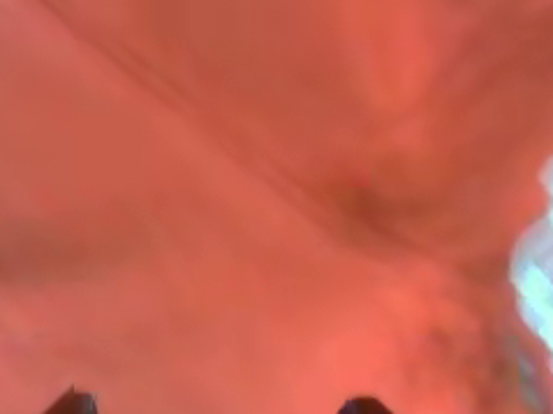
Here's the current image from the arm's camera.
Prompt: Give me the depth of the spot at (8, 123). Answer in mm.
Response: The spot at (8, 123) lies at roughly 168 mm from the camera.

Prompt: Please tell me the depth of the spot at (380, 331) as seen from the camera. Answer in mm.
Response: The spot at (380, 331) lies at roughly 194 mm from the camera.

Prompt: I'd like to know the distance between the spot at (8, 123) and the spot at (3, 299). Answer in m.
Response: A straight line from the spot at (8, 123) to the spot at (3, 299) would be 0.042 m long.

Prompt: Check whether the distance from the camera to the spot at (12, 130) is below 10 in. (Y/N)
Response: Y.

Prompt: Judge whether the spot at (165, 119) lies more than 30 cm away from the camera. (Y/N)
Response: N.

